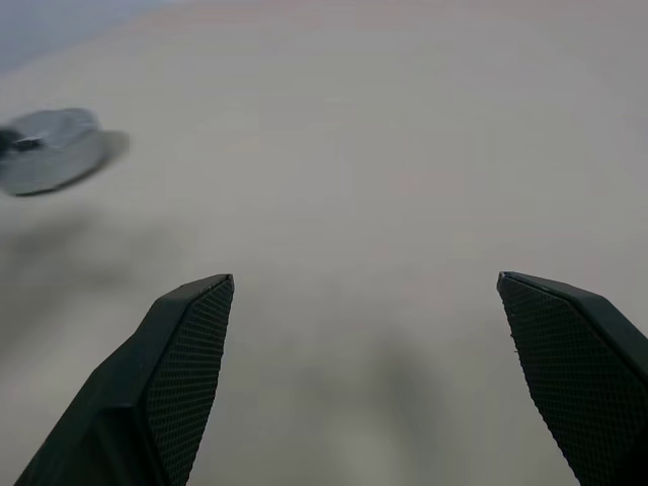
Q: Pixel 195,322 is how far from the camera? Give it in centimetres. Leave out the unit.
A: 7.7
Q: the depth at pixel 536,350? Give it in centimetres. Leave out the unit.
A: 8.5
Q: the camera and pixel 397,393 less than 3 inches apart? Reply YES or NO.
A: NO
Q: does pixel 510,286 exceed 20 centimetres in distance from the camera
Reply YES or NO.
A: NO
